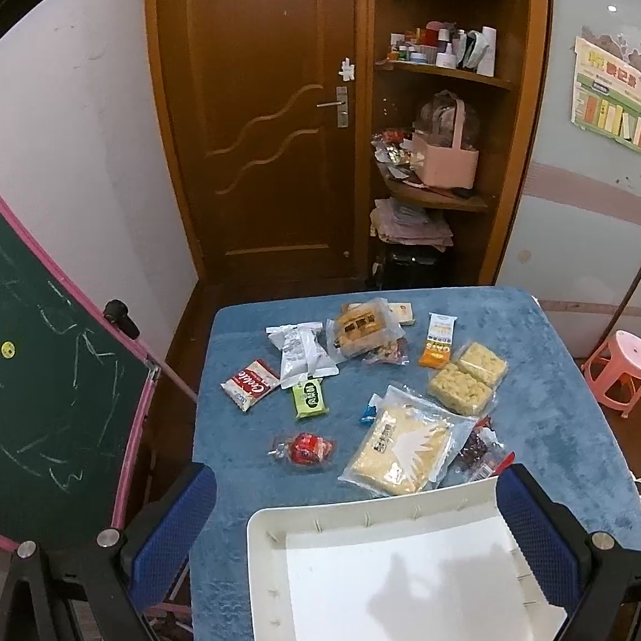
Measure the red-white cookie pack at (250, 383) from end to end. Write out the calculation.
True span ≈ 7.5 cm
Opposite edges: (231, 399), (268, 369)
Span in the image = √((268 - 231)² + (399 - 369)²) = 48 px
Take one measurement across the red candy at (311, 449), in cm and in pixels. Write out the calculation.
True span ≈ 6.1 cm
Opposite edges: (287, 449), (333, 449)
Span in the image = 333 - 287 = 46 px
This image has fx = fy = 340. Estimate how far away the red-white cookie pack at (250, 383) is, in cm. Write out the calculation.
Distance = focal length · true span / span in the image = 340 · 7.5 / 48 = 53.1 cm
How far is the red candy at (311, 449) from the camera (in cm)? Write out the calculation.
Distance = focal length · true span / span in the image = 340 · 6.1 / 46 = 45.1 cm
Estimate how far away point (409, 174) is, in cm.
103.4
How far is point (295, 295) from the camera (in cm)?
169.6
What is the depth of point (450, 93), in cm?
76.1
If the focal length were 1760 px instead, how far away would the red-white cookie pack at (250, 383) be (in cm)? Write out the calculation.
Distance = focal length · true span / span in the image = 1760 · 7.5 / 48 = 275.0 cm
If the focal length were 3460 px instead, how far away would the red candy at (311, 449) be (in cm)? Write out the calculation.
Distance = focal length · true span / span in the image = 3460 · 6.1 / 46 = 458.8 cm
